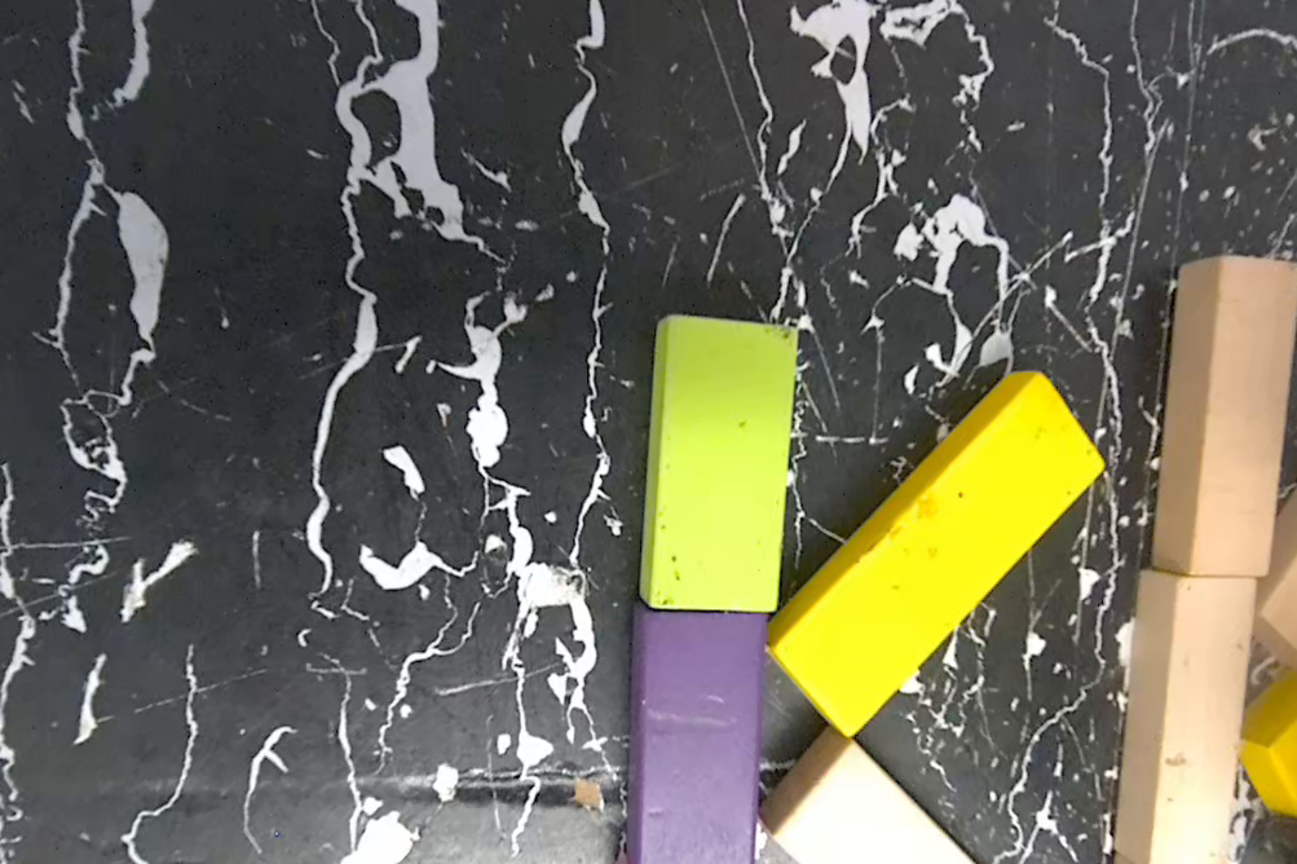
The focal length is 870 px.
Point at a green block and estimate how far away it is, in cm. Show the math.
Pixel: (723, 393)
Edge pixels: (649, 461), (786, 471)
Size in the image = √((786 - 649)² + (471 - 461)²) = 137 px
Physical size ≈ 3.1 cm
Distance = focal length · physical size / size in the image = 870 · 3.1 / 137 = 19.7 cm
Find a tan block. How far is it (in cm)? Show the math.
Pixel: (1231, 339)
Edge pixels: (1166, 410), (1285, 422)
Size in the image = √((1285 - 1166)² + (422 - 410)²) = 120 px
Physical size ≈ 3.0 cm
Distance = focal length · physical size / size in the image = 870 · 3.0 / 120 = 21.8 cm
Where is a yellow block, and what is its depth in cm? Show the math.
Pixel: (1015, 463)
Edge pixels: (801, 690), (1066, 409)
Size in the image = √((1066 - 801)² + (690 - 409)²) = 386 px
Physical size ≈ 9.1 cm
Distance = focal length · physical size / size in the image = 870 · 9.1 / 386 = 20.5 cm
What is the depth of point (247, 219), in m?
0.18
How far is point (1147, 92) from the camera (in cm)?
22.1
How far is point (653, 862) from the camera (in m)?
0.20
